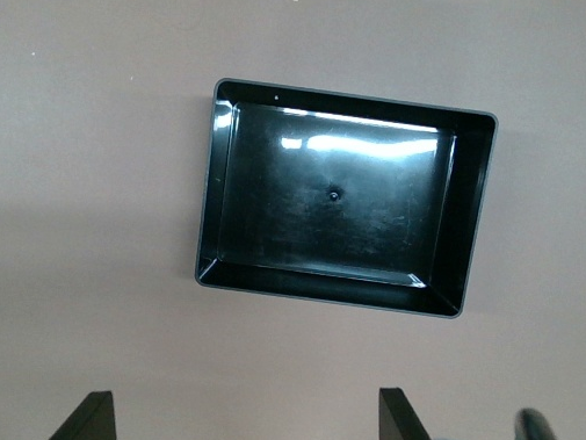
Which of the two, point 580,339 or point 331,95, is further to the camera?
point 580,339

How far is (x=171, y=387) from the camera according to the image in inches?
25.54

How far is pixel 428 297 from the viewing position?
0.589 meters

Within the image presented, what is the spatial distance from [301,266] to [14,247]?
41.3 cm

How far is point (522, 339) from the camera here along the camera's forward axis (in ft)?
2.096

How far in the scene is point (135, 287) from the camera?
0.633 metres

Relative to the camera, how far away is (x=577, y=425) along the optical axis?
25.63 inches

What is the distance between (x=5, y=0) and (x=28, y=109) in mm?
144

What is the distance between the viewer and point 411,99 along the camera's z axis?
1.989 feet

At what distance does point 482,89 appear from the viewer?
0.603 meters

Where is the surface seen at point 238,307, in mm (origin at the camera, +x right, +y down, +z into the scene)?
(-78, 125, 637)

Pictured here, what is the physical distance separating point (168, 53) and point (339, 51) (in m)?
0.227

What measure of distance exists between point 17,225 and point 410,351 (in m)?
0.589

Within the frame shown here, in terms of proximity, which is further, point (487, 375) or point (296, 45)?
point (487, 375)

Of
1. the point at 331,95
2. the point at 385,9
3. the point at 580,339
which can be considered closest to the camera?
the point at 331,95

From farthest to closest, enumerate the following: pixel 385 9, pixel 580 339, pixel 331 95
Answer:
1. pixel 580 339
2. pixel 385 9
3. pixel 331 95

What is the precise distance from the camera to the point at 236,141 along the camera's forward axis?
610 millimetres

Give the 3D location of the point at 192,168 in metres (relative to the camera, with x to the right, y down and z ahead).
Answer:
(-0.139, -0.070, 0.616)

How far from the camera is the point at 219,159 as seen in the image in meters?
0.580

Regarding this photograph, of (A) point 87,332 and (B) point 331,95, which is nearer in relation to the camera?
(B) point 331,95

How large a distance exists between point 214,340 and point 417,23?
0.513 m

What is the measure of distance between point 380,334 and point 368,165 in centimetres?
24.0

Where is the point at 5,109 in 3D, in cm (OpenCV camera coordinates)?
(-39.7, -15.2, 60.5)
